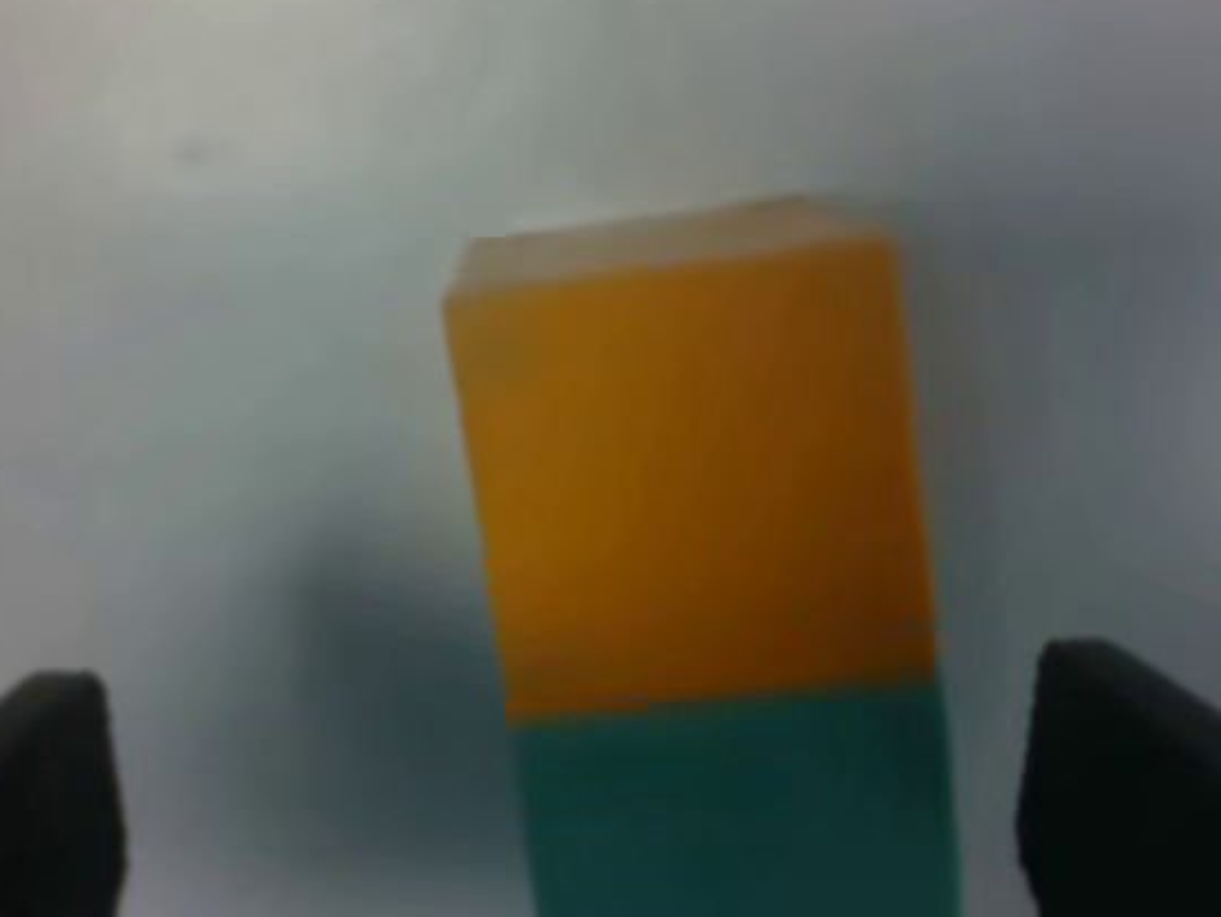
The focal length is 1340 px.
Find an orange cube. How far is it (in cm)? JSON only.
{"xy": [696, 470], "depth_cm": 11.0}
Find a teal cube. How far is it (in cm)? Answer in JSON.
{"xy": [741, 817], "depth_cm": 11.4}
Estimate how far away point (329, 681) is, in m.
0.164
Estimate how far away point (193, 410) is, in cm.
15.9
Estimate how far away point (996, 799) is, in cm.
16.5
